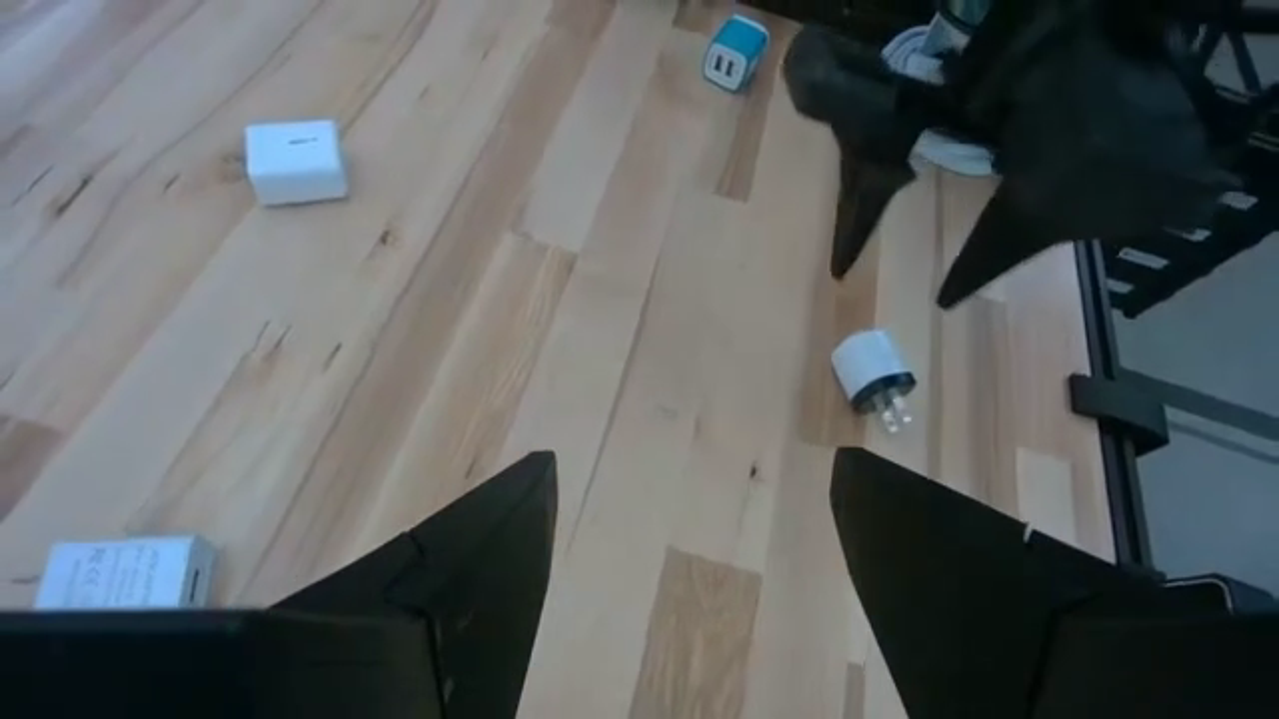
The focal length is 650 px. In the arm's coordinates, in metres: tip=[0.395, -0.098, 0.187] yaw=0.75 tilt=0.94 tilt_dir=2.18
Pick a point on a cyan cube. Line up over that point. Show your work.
Cyan cube: pixel (738, 54)
Going straight down, the gripper lands at: (589, 661)
Offset right in the image ≈ 0.083 m
Offset up in the image ≈ 0.381 m
Image right, in the arm's axes = (cos(yaw), sin(yaw)) = (cos(0.75), sin(0.75)) = (0.732, 0.682)
Image up, in the arm's axes = (-sin(yaw), cos(yaw)) = (-0.682, 0.732)
Move = offset right × image right + offset up × image up = 0.083 × (0.732, 0.682) + 0.381 × (-0.682, 0.732) = (-0.199, 0.335) m
Goal = tip + move = (0.395, -0.098) + (-0.199, 0.335) = (0.196, 0.237) m
Distance to move = √((-0.199)² + 0.335²) = 0.390 m
Lined up to begin with (within 0.02 m)? 0.390 ≥ 0.02, so no
